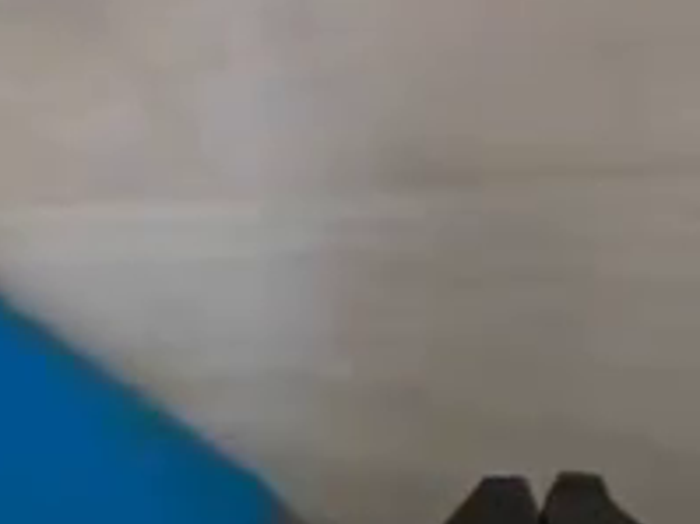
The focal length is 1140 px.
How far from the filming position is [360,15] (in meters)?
0.122

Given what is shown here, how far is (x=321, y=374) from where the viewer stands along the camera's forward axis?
0.123 m

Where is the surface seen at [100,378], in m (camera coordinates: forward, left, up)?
(0.121, 0.026, -0.012)

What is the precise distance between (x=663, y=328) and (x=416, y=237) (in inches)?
1.11

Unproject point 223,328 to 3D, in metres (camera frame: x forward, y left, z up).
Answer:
(0.123, 0.013, -0.007)

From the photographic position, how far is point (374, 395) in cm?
12.2

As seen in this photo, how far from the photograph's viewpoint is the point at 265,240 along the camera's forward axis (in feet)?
0.403

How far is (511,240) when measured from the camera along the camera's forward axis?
12.1cm

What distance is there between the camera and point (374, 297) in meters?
0.122

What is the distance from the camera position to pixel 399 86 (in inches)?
4.80

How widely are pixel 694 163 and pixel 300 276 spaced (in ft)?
0.143

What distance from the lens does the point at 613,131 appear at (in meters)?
0.120

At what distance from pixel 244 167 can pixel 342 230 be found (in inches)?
0.49

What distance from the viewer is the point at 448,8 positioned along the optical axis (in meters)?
0.121

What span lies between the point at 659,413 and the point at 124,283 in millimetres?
59

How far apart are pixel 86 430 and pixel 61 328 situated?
17 millimetres

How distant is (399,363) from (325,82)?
0.031 m

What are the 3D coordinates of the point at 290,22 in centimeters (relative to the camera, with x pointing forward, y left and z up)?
(12.3, 0.6, 2.5)
